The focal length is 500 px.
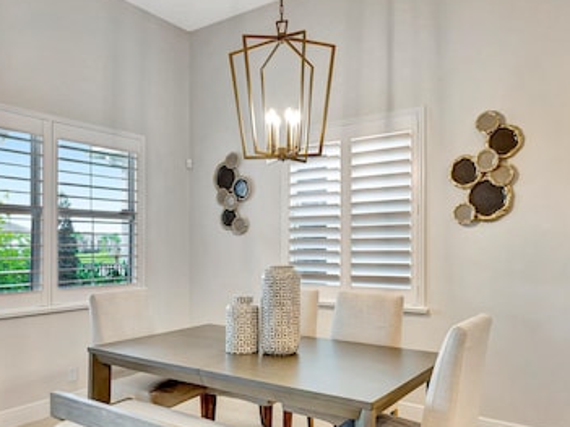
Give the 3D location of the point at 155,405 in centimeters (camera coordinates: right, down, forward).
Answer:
(-68, 101, 259)

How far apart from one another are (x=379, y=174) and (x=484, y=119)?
805mm

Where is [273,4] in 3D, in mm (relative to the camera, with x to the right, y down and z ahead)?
(-95, -1759, 4386)

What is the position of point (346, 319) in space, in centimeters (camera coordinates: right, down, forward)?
(37, 63, 296)

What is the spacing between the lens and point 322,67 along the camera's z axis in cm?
408

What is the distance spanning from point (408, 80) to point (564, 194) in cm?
131

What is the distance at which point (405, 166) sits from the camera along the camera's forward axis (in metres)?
3.61

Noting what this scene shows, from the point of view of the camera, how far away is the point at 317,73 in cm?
412

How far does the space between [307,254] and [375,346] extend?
150 cm

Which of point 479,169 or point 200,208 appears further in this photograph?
point 200,208

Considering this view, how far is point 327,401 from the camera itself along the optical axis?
1845 millimetres

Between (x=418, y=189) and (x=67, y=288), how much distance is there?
272 centimetres

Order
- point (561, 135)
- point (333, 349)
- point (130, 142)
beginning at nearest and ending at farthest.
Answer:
point (333, 349)
point (561, 135)
point (130, 142)

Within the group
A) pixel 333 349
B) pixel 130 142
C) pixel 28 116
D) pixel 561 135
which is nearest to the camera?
pixel 333 349

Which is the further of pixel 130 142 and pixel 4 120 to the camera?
pixel 130 142

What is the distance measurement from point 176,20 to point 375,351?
3612 millimetres

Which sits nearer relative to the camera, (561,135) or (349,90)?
(561,135)

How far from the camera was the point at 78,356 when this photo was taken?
3.88 m

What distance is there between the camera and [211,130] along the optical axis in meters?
4.78

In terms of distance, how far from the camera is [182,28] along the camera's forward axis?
4.89 m

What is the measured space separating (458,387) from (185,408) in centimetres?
256

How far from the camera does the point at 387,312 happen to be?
9.39 ft

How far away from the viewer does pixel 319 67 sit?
4.11 meters
